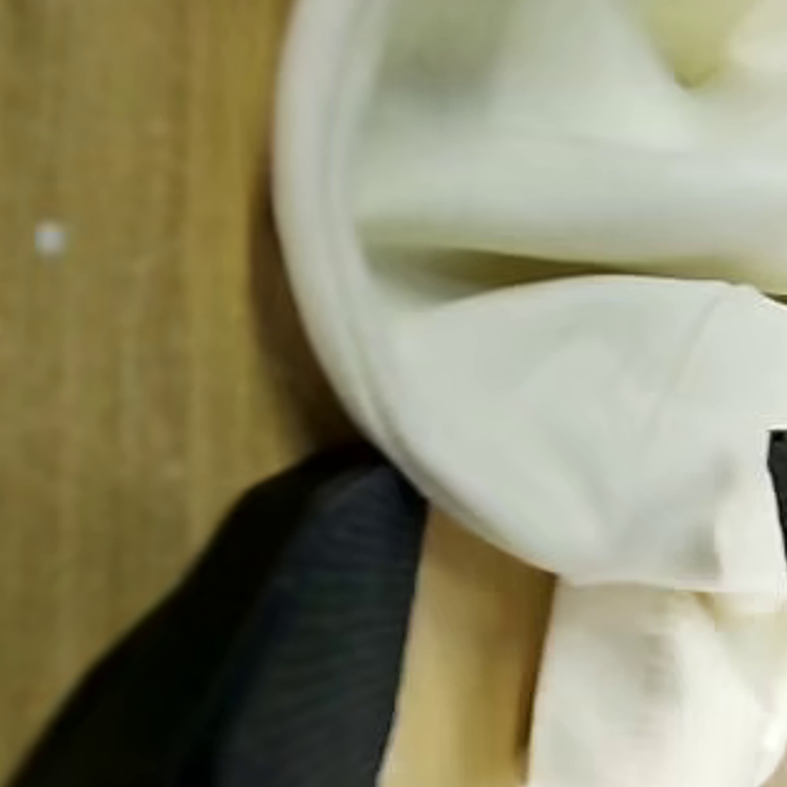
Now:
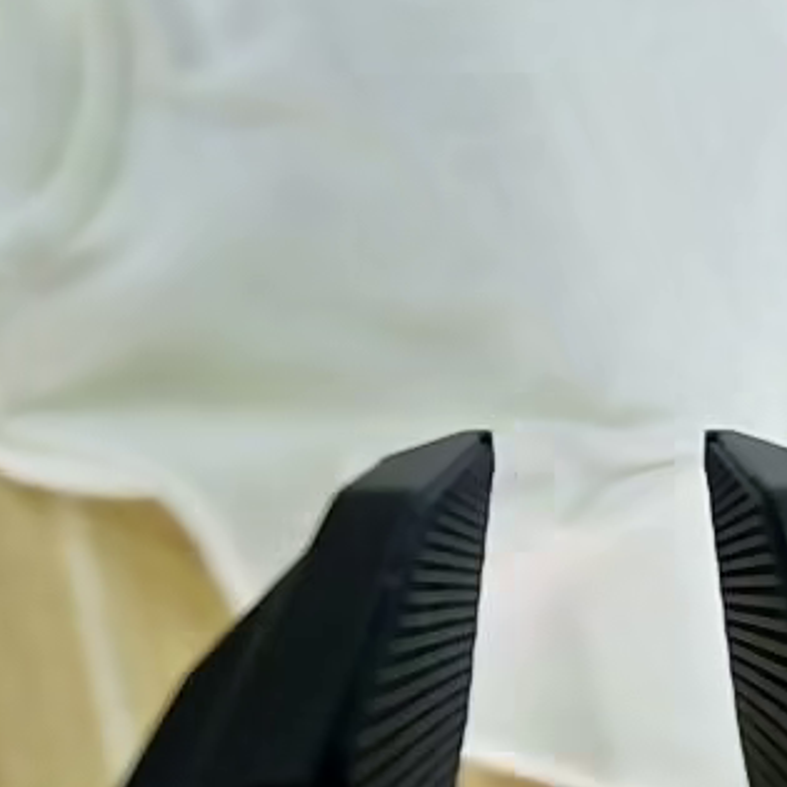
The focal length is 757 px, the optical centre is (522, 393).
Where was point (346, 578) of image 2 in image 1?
on the gripper
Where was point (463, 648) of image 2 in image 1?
on the gripper
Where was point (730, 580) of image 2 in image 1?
on the gripper
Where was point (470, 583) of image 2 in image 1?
on the gripper
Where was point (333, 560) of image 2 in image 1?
on the gripper
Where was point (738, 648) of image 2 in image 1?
on the gripper
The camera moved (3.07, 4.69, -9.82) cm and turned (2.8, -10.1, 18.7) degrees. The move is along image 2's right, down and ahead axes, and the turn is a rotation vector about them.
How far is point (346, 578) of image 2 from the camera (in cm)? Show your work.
In image 1: it moves with the camera, so can't triangulate
Depth ≈ 6.5 cm
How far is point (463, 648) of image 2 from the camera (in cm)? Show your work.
In image 1: it moves with the camera, so can't triangulate
Depth ≈ 7.8 cm
